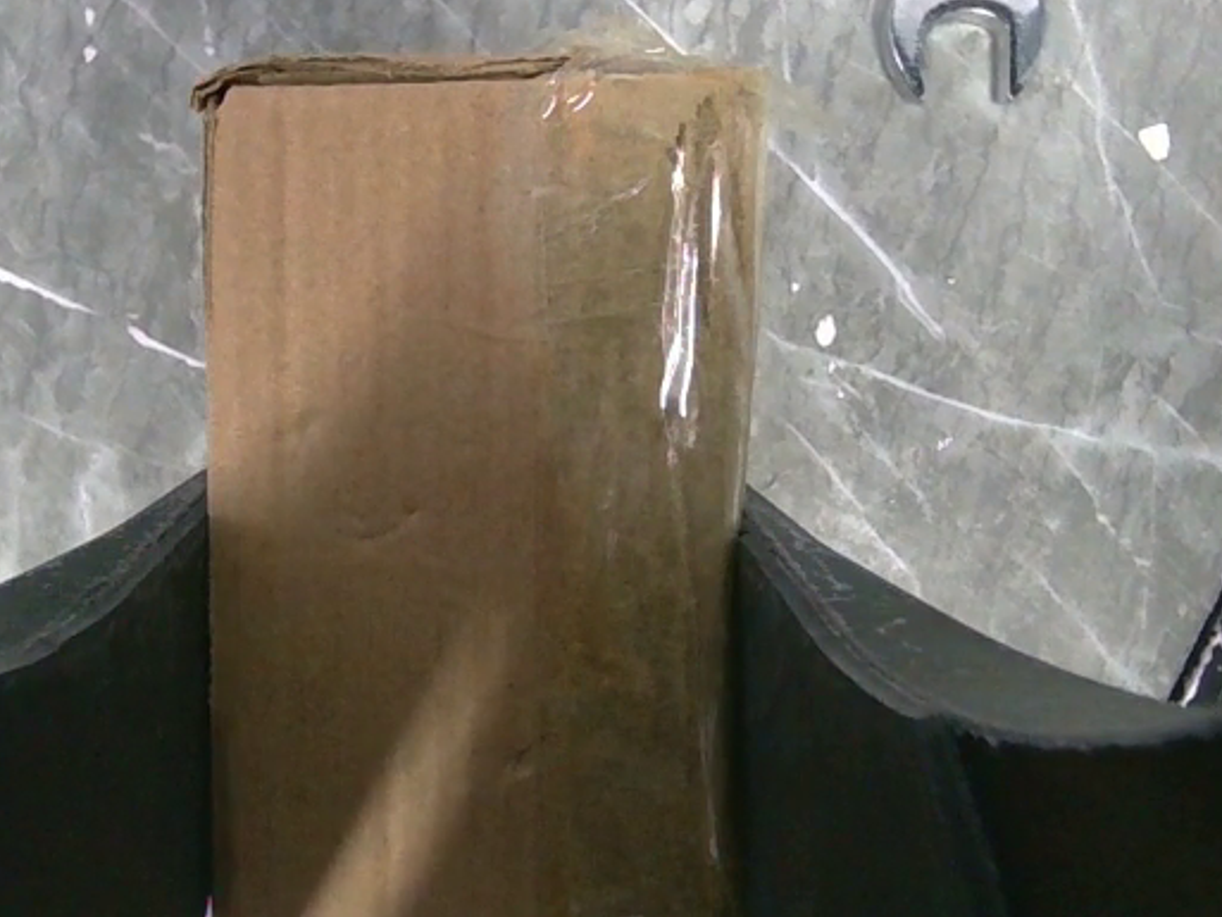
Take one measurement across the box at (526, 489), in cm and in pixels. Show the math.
True size: about 6.1 cm
Endpoints: (210, 489), (742, 489)
Size in pixels = 742 - 210 = 532 px
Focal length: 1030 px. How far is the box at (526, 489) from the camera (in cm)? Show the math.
Depth = focal length * true size / size in pixels = 1030 * 6.1 / 532 = 11.8 cm
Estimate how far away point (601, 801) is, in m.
0.116
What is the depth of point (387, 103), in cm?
11.3
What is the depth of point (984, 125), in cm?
28.9
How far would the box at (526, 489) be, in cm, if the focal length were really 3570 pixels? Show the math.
Depth = focal length * true size / size in pixels = 3570 * 6.1 / 532 = 40.9 cm
